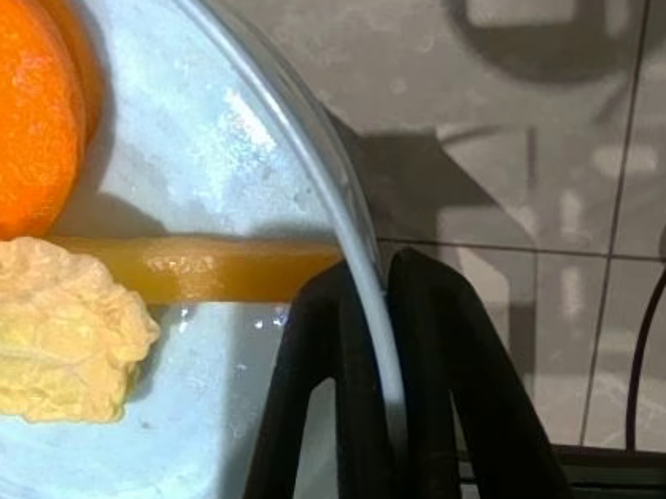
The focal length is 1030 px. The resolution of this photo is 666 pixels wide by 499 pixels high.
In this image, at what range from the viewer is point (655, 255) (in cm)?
73.5

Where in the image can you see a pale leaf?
(0, 328)

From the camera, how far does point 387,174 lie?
0.738 metres

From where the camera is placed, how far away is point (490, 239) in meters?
0.750

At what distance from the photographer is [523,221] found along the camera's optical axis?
2.427ft

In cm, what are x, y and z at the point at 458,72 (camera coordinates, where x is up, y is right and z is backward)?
(11.7, 8.4, -70.2)

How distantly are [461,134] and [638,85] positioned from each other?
11.9 centimetres

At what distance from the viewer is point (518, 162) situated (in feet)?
2.367

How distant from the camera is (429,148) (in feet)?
2.384

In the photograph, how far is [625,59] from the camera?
0.681 metres

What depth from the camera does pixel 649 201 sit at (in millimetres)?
719

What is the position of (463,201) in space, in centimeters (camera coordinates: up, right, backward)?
(3.3, 9.2, -73.9)

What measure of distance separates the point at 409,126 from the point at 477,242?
0.330ft
